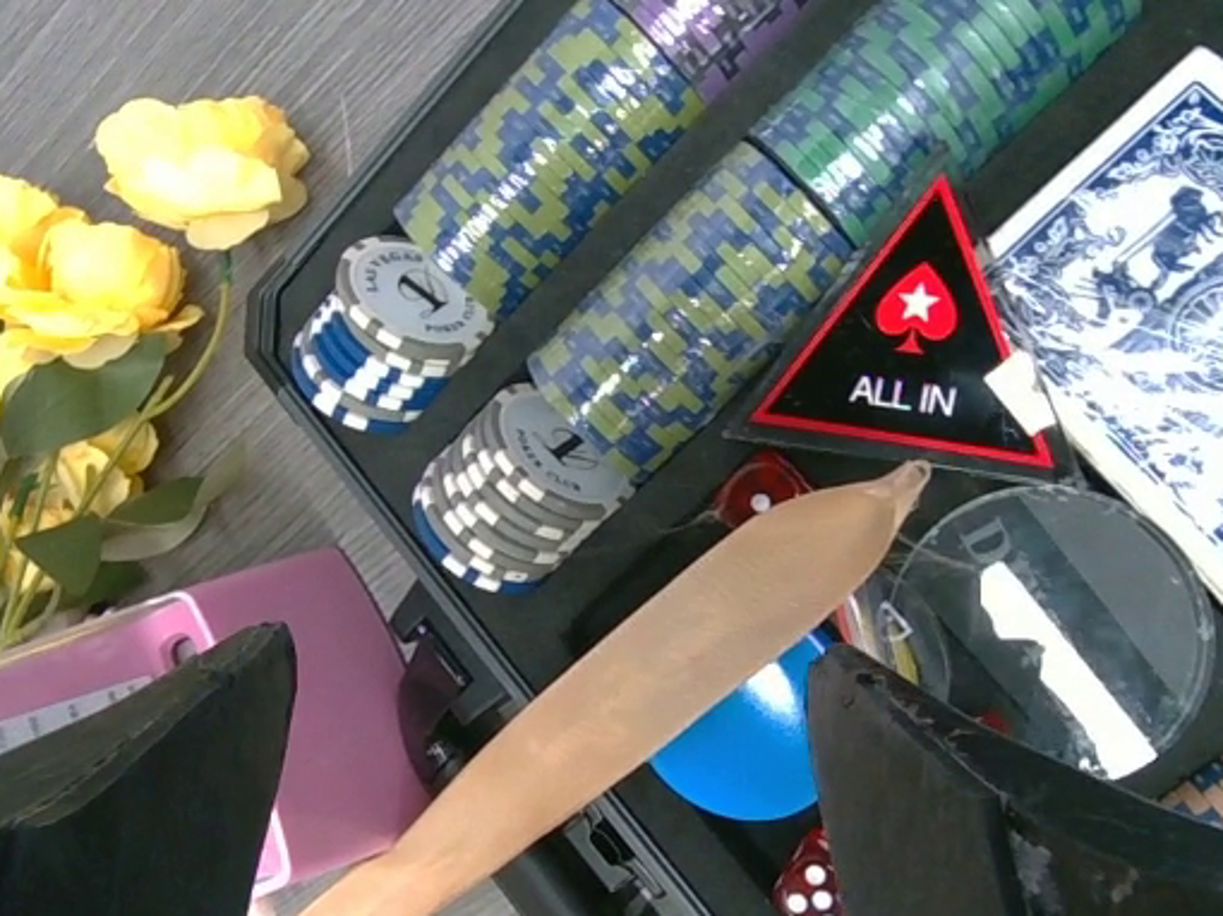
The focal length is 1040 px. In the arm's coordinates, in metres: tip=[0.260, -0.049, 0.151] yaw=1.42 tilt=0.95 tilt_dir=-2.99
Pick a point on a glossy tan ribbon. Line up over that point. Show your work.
Glossy tan ribbon: at (758, 591)
Going straight down, the gripper lands at: (674, 621)
Error right in the image ≈ 0.018 m
Error up in the image ≈ 0.007 m
Image right, in the arm's axes = (cos(yaw), sin(yaw)) = (cos(1.42), sin(1.42)) = (0.150, 0.989)
Image up, in the arm's axes = (-sin(yaw), cos(yaw)) = (-0.989, 0.150)
Move = error right · image right + error up · image up = 0.018 · (0.150, 0.989) + 0.007 · (-0.989, 0.150) = (-0.004, 0.019) m
New position = tip + move = (0.260, -0.049) + (-0.004, 0.019) = (0.256, -0.030) m
Distance to move = √((-0.004)² + 0.019²) = 0.019 m
Lined up before moving (within 0.02 m)? 0.019 < 0.02, so yes
